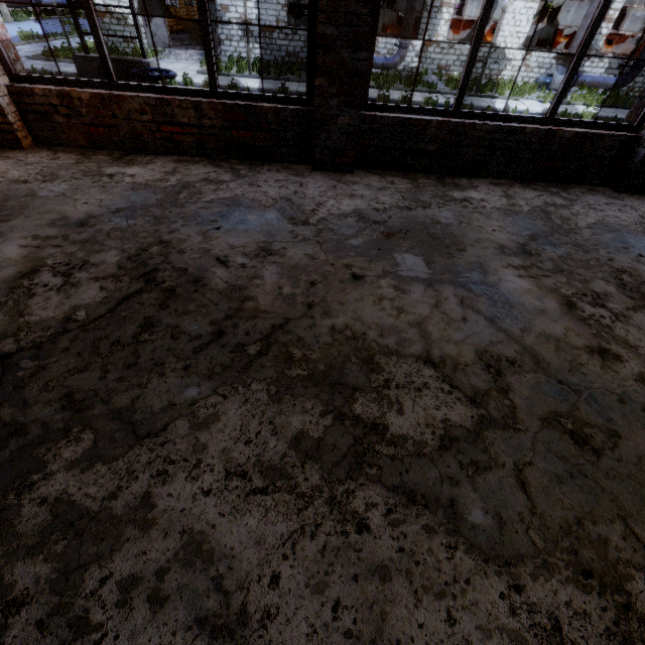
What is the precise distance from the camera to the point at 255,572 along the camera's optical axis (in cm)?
135

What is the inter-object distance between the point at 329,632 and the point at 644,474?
1845mm

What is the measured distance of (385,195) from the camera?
4145 mm

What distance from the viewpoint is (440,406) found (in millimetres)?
1976

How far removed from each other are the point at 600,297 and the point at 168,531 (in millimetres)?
3663

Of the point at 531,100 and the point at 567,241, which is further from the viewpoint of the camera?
the point at 531,100

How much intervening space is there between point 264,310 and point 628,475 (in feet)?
7.89

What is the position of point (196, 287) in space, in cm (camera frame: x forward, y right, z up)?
(261, -102, 28)

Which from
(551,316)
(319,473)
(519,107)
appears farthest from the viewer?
(519,107)

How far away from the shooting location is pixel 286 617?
49.5 inches

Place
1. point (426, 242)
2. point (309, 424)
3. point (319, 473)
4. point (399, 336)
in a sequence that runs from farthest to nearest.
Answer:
point (426, 242) > point (399, 336) > point (309, 424) > point (319, 473)

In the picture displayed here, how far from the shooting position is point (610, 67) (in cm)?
1919

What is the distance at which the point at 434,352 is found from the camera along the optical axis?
2287 millimetres

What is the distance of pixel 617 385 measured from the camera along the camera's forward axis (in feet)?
7.17

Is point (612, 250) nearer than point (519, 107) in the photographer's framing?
Yes

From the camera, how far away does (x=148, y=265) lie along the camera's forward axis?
2773 millimetres

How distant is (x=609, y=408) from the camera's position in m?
2.05

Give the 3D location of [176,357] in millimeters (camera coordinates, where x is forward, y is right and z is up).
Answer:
(2105, -951, -227)

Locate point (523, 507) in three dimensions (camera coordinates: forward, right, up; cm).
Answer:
(160, 100, -92)

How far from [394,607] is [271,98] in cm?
513

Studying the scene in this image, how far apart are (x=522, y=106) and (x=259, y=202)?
1791 centimetres

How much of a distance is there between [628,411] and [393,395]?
150 cm

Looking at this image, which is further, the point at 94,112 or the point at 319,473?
the point at 94,112
